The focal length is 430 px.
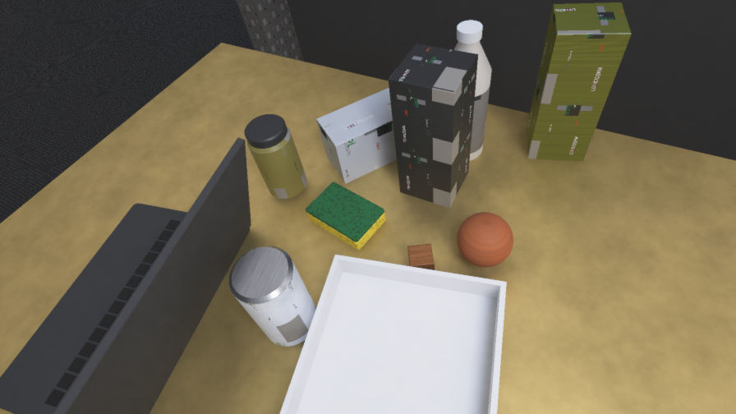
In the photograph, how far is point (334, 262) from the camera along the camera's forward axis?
20.73 inches

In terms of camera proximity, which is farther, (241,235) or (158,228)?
(158,228)

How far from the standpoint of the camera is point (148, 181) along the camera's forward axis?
0.709 meters

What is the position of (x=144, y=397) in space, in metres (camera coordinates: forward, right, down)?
(0.445, -0.231, 0.197)

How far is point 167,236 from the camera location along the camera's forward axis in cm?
61.5

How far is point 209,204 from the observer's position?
428 millimetres

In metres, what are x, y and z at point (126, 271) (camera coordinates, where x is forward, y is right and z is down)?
(0.586, -0.331, 0.088)

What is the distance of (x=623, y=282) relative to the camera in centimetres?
50.0

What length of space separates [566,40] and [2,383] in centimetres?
76.8

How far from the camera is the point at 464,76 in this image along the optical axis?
1.507ft

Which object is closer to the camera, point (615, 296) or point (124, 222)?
point (615, 296)

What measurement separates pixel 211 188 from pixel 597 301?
0.440 meters

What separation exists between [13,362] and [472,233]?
57.7cm

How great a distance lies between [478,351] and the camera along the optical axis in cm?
46.9

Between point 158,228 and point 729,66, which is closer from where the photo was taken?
point 158,228

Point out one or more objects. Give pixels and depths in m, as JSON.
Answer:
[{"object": "laptop", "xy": [147, 315], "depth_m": 0.379}, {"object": "jar", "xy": [276, 155], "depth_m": 0.572}, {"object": "block", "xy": [420, 256], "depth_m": 0.522}, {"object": "box", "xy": [360, 136], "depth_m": 0.598}]

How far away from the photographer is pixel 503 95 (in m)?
1.000

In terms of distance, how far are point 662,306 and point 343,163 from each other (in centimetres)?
42.6
